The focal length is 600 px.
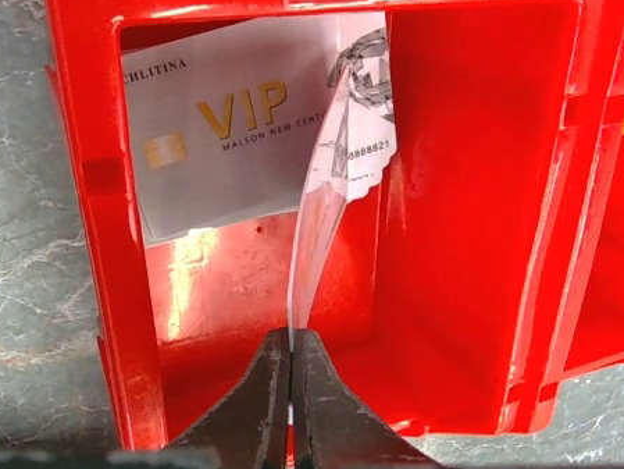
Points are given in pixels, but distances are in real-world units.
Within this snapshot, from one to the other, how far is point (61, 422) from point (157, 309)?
0.188 feet

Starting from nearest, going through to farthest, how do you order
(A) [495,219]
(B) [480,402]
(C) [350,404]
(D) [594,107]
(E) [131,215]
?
(C) [350,404] < (E) [131,215] < (D) [594,107] < (A) [495,219] < (B) [480,402]

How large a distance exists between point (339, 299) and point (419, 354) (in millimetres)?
38

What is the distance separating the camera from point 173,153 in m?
0.172

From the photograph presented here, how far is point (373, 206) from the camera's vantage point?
229 mm

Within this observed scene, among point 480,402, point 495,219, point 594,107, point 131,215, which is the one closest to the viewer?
point 131,215

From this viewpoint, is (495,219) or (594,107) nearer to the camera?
(594,107)

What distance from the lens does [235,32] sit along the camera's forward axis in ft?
0.544

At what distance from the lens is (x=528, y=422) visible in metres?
0.191

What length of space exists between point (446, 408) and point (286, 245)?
3.20 inches

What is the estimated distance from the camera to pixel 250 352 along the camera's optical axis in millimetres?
233

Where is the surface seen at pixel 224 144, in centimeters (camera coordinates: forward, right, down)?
(17.6, -2.6, -2.6)

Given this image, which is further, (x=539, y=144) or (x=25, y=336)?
(x=25, y=336)

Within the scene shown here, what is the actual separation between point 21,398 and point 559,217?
0.601 feet

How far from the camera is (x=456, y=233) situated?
0.188 metres

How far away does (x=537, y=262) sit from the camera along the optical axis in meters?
0.166

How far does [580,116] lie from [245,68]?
0.089 meters

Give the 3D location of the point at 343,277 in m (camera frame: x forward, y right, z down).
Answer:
(0.236, 0.012, 0.017)

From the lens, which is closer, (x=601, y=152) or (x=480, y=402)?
(x=601, y=152)

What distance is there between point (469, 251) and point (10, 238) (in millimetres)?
140

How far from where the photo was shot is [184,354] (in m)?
0.220

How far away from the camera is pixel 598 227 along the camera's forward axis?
16.4 cm

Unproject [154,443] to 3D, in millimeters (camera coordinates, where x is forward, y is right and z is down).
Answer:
(149, -40, 53)
